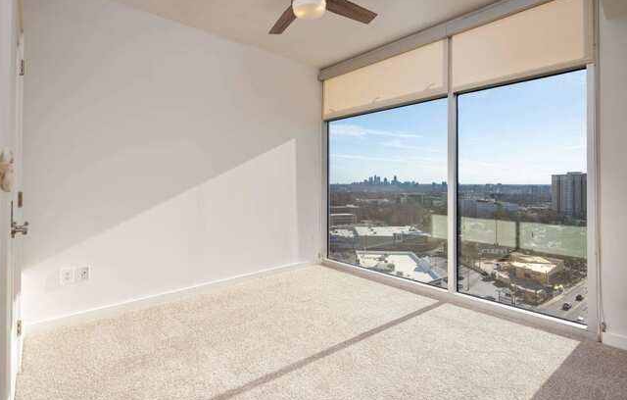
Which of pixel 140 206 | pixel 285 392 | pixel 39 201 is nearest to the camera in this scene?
pixel 285 392

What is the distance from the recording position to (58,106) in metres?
2.43

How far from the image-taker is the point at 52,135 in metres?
2.41

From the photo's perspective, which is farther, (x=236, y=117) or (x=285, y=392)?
(x=236, y=117)

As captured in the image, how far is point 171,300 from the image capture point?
300cm

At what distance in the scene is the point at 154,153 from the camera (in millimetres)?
2907

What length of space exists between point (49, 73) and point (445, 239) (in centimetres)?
357

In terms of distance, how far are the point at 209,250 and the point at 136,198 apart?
2.77ft

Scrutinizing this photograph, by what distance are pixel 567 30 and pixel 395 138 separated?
5.45 ft

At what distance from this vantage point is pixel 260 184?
3.68 meters

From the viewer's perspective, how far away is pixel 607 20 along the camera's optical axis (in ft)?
7.25

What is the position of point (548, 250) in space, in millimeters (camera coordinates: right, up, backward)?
(1824, -392, -2547)

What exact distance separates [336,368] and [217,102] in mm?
2656

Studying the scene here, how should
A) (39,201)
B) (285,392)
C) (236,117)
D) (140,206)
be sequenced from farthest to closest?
(236,117) → (140,206) → (39,201) → (285,392)

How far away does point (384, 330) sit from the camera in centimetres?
241

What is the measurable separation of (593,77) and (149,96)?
11.2 ft

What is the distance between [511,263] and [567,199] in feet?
2.16

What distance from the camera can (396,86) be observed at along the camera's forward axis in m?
3.47

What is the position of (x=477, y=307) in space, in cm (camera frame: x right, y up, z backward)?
(143, -93, -285)

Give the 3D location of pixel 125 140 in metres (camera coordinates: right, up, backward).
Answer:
(-1.59, 0.50, -2.75)

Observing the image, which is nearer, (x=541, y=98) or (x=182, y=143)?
(x=541, y=98)

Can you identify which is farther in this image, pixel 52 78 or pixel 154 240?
pixel 154 240

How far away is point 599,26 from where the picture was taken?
2.24 m
